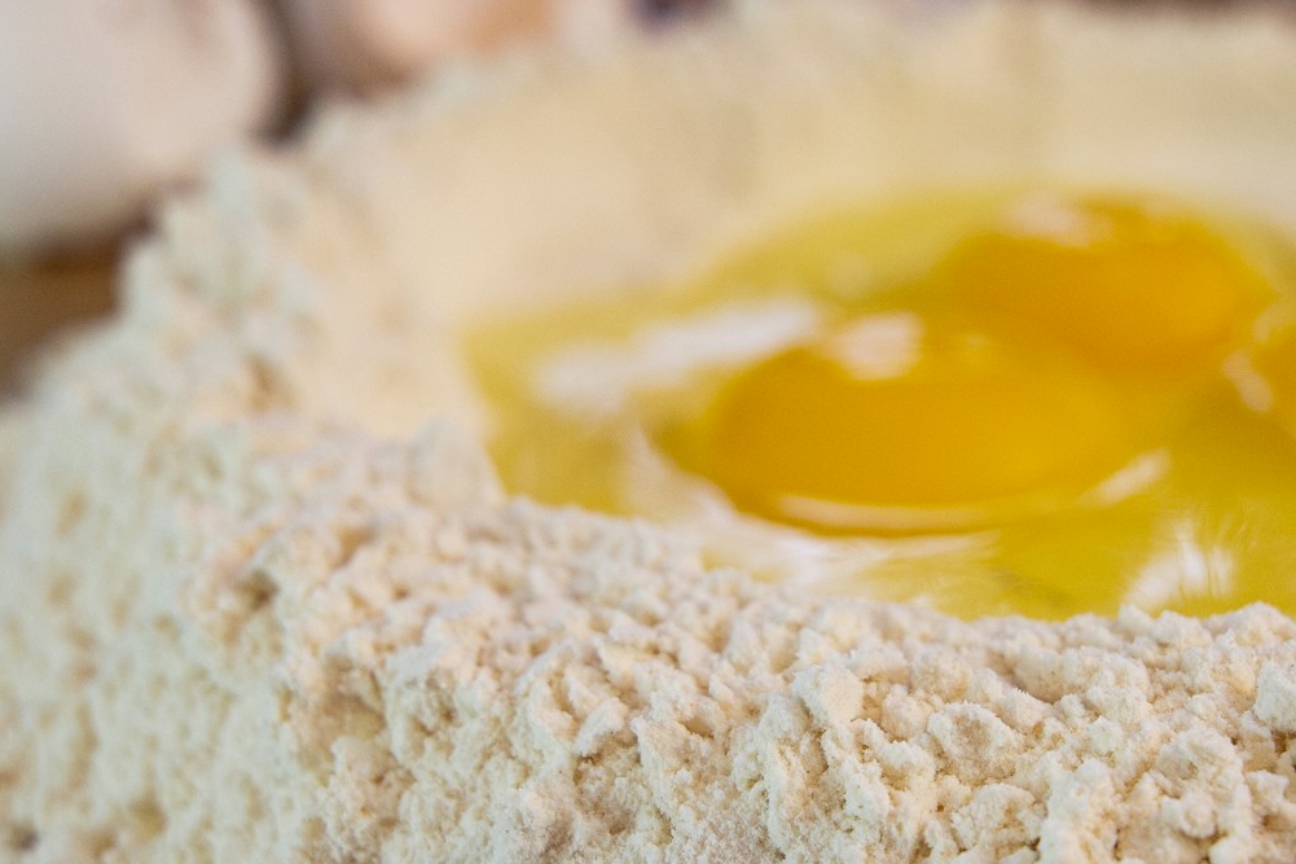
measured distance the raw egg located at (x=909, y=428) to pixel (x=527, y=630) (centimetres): 4.8
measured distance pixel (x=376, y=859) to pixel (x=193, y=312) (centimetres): 6.7
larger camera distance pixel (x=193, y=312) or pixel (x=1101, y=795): pixel (x=193, y=312)
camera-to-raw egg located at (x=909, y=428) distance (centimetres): 24.0
